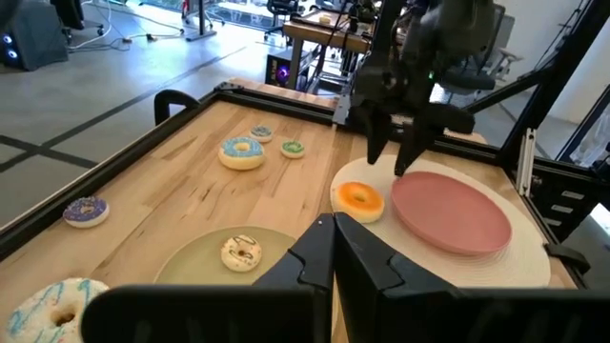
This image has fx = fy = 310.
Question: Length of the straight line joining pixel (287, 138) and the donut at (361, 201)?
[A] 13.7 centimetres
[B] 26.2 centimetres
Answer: B

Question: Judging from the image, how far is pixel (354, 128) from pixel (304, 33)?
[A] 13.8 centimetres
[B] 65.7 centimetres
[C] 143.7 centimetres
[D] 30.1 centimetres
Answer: C

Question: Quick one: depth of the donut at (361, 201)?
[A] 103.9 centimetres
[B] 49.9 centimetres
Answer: B

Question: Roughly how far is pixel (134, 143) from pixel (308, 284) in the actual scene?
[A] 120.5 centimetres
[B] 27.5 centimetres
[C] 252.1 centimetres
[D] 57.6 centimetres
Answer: D

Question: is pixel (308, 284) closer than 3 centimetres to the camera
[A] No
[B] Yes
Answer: A

